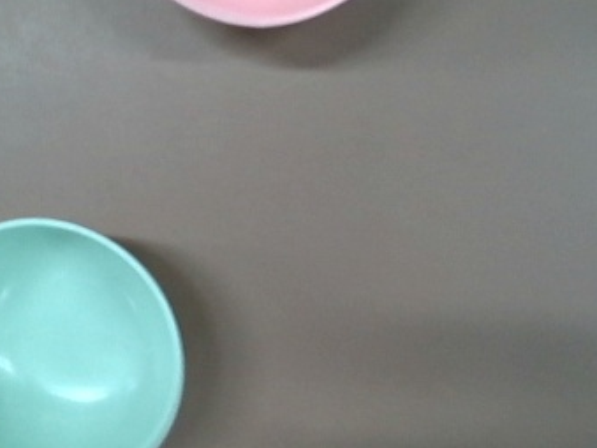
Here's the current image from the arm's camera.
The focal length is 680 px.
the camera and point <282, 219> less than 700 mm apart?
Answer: Yes.
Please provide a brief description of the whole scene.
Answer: The photo looks down on a plain greyish-brown surface that is mostly empty. A pale green bowl is partly visible at the lower left, and the curved edge of a pink object, apparently another bowl, appears at the top. Soft shadows fall on the surface beside both items.
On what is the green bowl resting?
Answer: On a plain greyish-brown surface
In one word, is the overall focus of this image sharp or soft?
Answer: Soft
